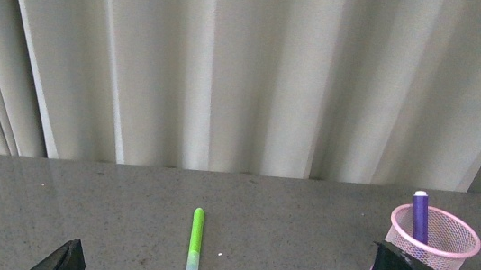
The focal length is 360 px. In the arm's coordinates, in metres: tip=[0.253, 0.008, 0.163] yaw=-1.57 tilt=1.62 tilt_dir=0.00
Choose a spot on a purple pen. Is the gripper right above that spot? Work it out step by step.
Purple pen: pixel (420, 199)
Spot straight below the gripper: below the image
Gap right in the image ≈ 0.271 m
Gap up in the image ≈ 0.289 m
Image right, in the arm's axes = (cos(yaw), sin(yaw)) = (cos(-1.57), sin(-1.57)) = (0.001, -1.000)
Image up, in the arm's axes = (-sin(yaw), cos(yaw)) = (1.000, 0.001)
Move = gap right × image right + gap up × image up = 0.271 × (0.001, -1.000) + 0.289 × (1.000, 0.001) = (0.289, -0.271) m
Target = tip + move = (0.253, 0.008) + (0.289, -0.271) = (0.542, -0.263) m
Distance to move = √(0.289² + (-0.271)²) = 0.396 m
Lined up (within 0.02 m)? 0.396 ≥ 0.02, so no
